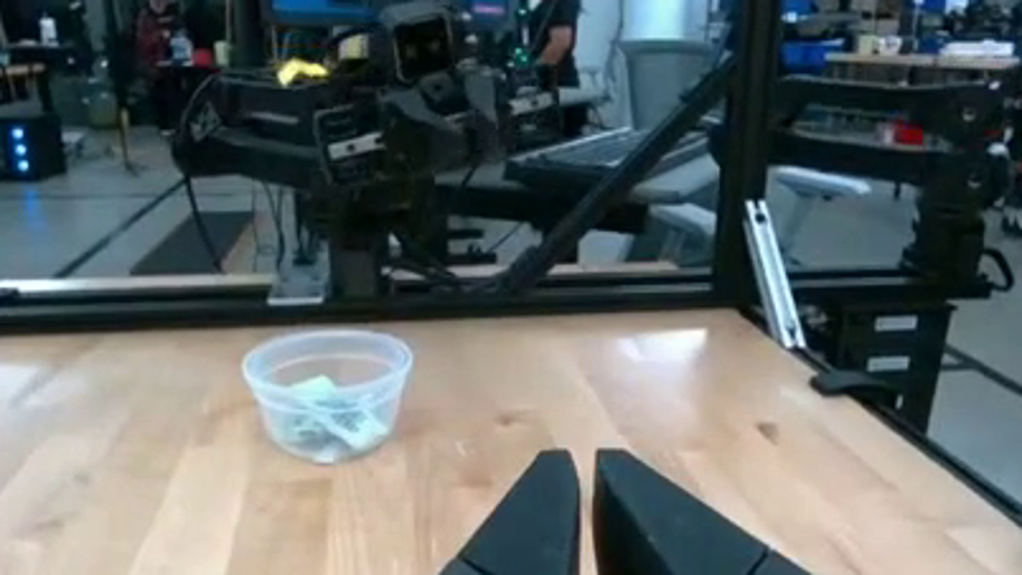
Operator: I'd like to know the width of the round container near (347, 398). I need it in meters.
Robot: 0.088m
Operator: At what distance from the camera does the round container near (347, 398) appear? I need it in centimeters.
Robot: 49.9cm
